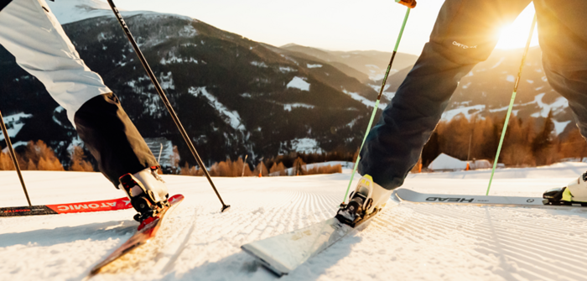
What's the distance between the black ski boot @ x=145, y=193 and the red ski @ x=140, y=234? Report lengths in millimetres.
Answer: 309 millimetres
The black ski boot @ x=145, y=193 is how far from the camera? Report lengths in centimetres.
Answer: 177.4 centimetres
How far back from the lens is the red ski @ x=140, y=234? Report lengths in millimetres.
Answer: 1526 millimetres
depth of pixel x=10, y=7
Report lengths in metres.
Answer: 1.704 metres
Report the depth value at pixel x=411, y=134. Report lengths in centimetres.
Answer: 196.5 centimetres
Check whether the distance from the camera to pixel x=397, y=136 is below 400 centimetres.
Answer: yep
